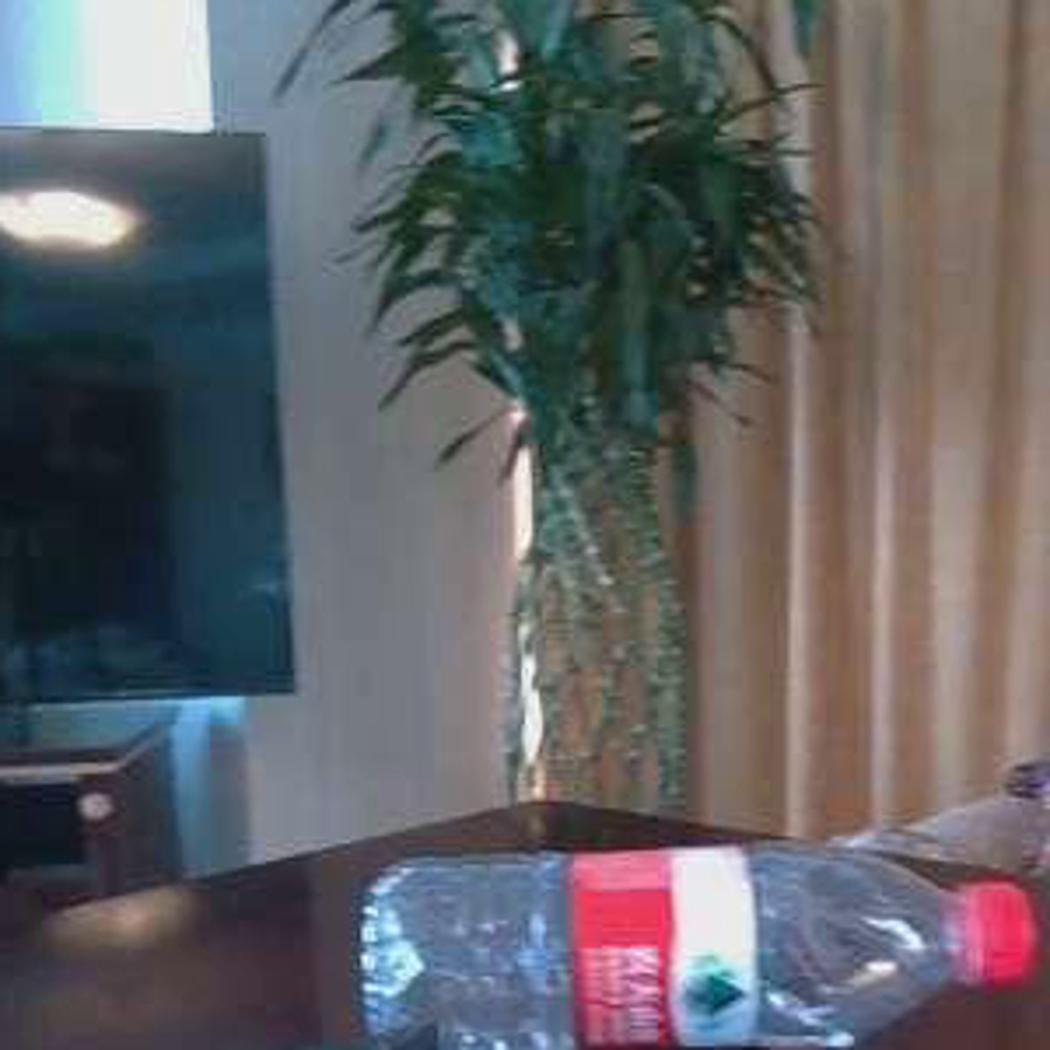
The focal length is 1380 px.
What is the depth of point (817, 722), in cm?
268.4
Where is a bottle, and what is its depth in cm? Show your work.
Pixel: (540, 953)
Edge pixels: (362, 962), (1033, 936)
Size in the image = sqrt((1033 - 362)**2 + (962 - 936)**2) = 672 px
Actual size ~ 20.8 cm
Depth = focal length * actual size / size in the image = 1380 * 20.8 / 672 = 42.7 cm
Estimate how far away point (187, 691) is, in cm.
234.1
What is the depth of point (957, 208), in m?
2.411
